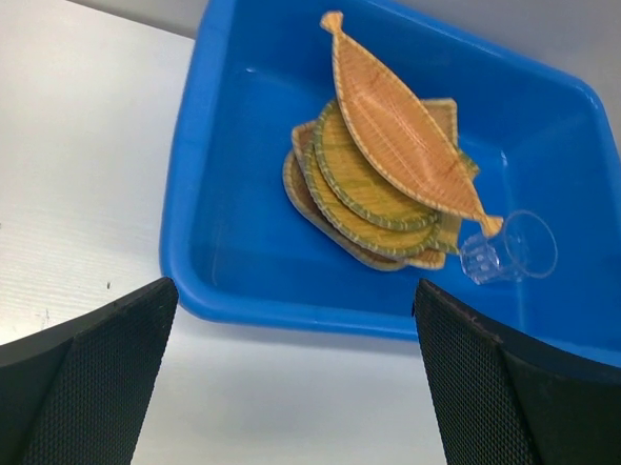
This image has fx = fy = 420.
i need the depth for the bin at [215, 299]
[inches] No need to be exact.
11
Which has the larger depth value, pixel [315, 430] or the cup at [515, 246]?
cup at [515, 246]
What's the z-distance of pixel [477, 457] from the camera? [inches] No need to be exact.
4
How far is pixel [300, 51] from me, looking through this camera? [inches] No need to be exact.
20
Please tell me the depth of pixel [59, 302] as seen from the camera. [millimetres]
376
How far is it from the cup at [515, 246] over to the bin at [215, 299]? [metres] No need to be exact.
0.44
